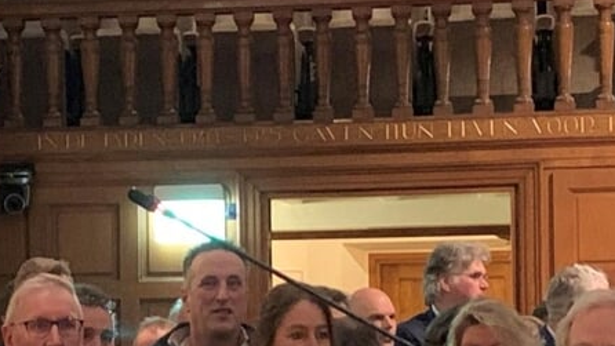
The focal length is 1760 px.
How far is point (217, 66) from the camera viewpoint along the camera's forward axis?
898 cm

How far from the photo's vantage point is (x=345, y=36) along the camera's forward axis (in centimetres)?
890

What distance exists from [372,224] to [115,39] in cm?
226

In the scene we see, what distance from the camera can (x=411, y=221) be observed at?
10357 mm

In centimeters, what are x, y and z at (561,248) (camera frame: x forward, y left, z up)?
(841, -119, -36)

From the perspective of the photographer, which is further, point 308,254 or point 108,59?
point 308,254

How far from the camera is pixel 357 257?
11.2 meters

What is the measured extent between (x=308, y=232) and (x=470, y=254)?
161 inches

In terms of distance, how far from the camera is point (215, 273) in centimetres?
448

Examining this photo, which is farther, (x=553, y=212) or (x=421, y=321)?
(x=553, y=212)

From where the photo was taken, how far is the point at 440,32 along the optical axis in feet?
27.9

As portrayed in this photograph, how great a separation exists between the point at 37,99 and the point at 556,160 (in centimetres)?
261

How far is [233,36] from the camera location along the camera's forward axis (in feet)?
29.3

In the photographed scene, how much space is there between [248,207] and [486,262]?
7.72 feet

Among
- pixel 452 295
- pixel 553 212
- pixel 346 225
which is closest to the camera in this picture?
pixel 452 295

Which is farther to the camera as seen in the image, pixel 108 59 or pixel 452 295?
pixel 108 59

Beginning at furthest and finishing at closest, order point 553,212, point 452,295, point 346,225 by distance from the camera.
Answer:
1. point 346,225
2. point 553,212
3. point 452,295

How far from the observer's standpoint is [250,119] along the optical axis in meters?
8.57

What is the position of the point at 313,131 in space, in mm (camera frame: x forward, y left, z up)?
(8525, -29, 199)

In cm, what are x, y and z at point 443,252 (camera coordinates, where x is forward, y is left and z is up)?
(626, -48, -28)

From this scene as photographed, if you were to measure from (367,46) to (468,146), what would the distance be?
0.68 m

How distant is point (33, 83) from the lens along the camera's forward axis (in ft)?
29.3

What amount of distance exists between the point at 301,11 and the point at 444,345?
3.87 meters
